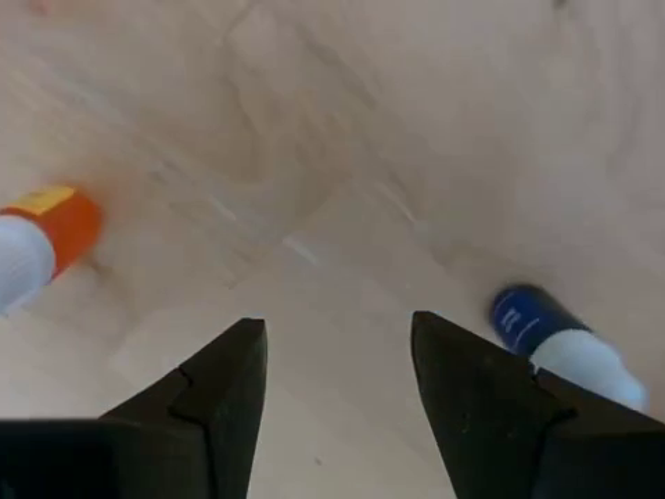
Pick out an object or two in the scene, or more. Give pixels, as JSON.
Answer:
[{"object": "orange-bodied tiny bottle", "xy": [2, 264]}]

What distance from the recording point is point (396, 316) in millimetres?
130

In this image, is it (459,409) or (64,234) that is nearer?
(459,409)

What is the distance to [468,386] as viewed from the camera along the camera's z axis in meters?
0.08

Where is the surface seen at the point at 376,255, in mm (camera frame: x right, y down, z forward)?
(11, 2, 122)

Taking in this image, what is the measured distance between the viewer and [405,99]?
0.354ft

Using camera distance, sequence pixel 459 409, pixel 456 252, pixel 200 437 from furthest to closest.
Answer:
pixel 456 252, pixel 459 409, pixel 200 437

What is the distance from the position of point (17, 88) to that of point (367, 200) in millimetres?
89

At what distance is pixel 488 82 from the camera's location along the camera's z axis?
10.8 centimetres

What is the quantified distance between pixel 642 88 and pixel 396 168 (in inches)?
2.33

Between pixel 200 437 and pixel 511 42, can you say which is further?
pixel 511 42

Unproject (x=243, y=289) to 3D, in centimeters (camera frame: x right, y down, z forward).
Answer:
(-2.5, 1.1, 12.4)

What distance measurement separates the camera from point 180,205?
0.11 metres

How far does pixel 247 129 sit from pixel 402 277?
0.06 metres

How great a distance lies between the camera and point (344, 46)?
4.04 inches

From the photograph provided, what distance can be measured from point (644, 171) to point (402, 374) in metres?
0.08

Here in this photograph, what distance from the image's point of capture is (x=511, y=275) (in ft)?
0.42

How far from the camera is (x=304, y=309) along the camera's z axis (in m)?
0.13
